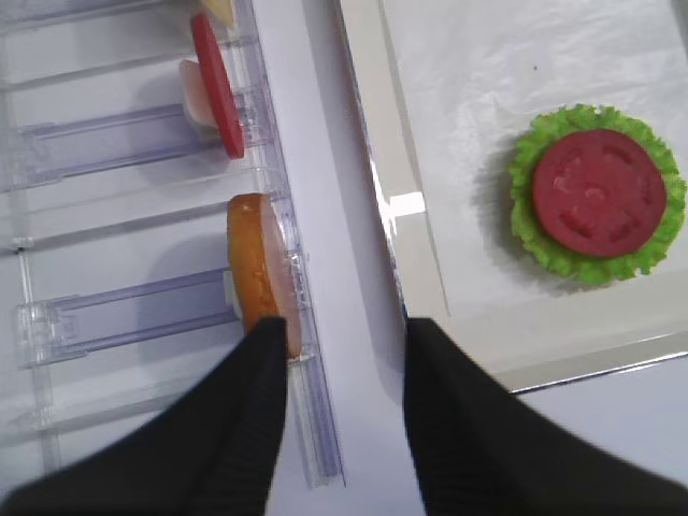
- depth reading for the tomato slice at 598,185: 32.7 centimetres
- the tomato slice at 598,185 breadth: 8.0 centimetres
